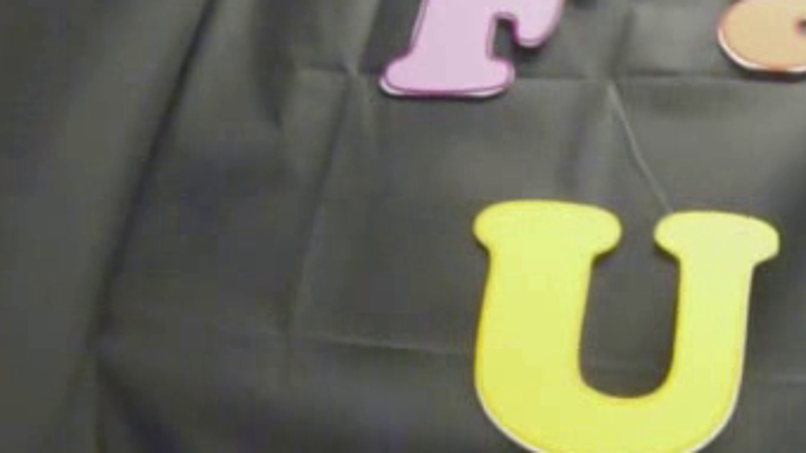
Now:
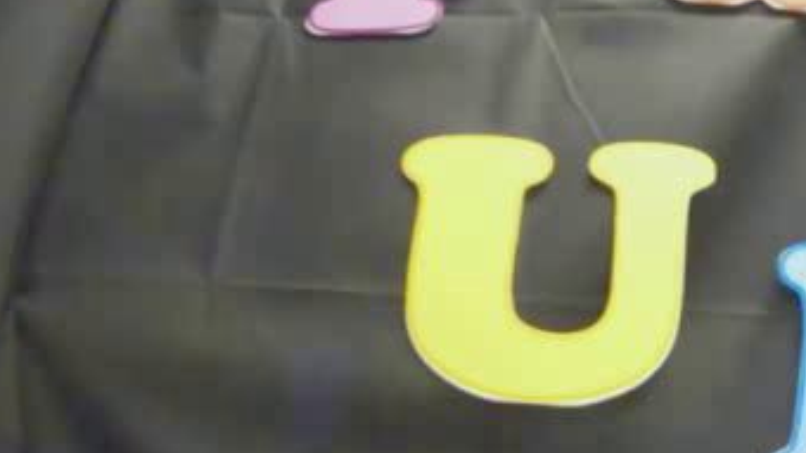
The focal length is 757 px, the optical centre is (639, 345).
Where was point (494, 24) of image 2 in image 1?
[564, 89]
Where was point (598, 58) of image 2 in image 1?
[665, 125]
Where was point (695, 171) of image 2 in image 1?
[759, 241]
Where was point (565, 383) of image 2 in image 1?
[628, 446]
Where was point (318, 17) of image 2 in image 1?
[393, 76]
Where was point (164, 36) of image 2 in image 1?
[243, 90]
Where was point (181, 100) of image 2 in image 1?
[260, 156]
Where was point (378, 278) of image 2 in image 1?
[450, 339]
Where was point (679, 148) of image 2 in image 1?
[742, 217]
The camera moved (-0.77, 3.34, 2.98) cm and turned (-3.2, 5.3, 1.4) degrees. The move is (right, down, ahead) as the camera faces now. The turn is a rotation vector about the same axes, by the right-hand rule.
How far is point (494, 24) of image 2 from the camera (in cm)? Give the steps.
Same point in image 1: (564, 89)
Lens distortion: too large to triangulate
Depth by eye ≈ 85.8 cm
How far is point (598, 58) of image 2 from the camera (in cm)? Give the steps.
Same point in image 1: (665, 125)
Lens distortion: too large to triangulate
Depth by eye ≈ 86.2 cm
